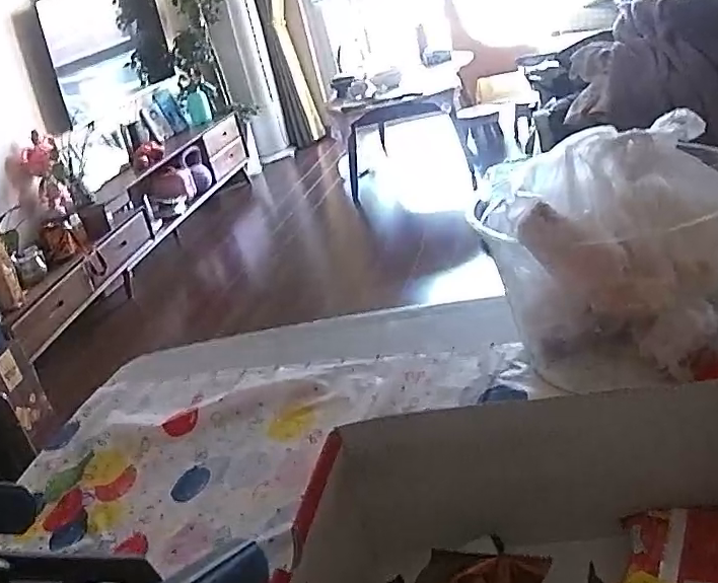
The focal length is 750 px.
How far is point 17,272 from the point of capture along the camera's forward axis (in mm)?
2922

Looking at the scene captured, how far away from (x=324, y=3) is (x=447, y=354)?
15.038ft

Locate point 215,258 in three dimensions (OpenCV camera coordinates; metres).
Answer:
(-0.734, -0.177, 3.815)

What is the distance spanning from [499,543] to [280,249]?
10.521 ft

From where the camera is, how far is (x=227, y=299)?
3.267 meters

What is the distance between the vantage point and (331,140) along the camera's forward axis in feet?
17.153

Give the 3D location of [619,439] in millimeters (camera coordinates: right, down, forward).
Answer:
(146, 84, 405)

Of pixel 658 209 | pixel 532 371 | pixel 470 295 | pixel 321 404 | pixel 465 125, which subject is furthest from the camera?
pixel 465 125

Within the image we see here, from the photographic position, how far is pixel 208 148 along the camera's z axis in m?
4.374

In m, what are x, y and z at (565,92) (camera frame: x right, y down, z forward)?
(0.596, -0.607, 2.162)

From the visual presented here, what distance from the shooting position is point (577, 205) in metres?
0.513

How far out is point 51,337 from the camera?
286.6 cm

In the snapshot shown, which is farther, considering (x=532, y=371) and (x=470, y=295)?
(x=470, y=295)

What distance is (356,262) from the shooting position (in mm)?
3220

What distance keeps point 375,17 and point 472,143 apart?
4.209ft

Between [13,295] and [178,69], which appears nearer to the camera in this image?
[13,295]

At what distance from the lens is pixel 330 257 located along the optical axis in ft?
11.039

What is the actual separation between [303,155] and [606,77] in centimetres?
332.6

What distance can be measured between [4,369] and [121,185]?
4.805 ft

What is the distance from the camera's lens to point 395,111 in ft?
11.792

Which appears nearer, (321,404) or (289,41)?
(321,404)

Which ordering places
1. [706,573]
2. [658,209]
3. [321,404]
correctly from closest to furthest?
1. [706,573]
2. [658,209]
3. [321,404]

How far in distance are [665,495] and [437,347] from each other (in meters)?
0.340
